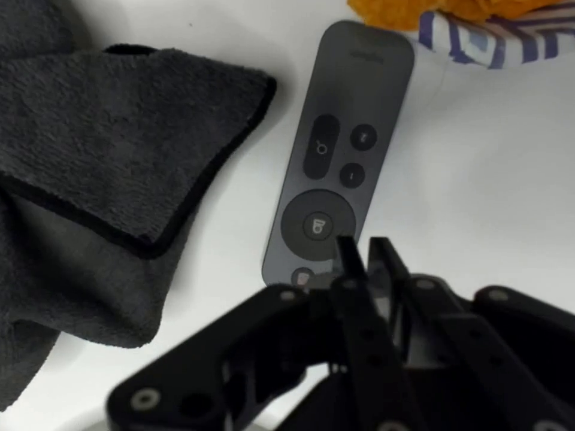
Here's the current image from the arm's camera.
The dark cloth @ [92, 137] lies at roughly 18.3 centimetres from the camera.
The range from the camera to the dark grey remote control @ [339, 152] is 22.5 centimetres.
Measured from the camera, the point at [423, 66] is 21.7 centimetres away.
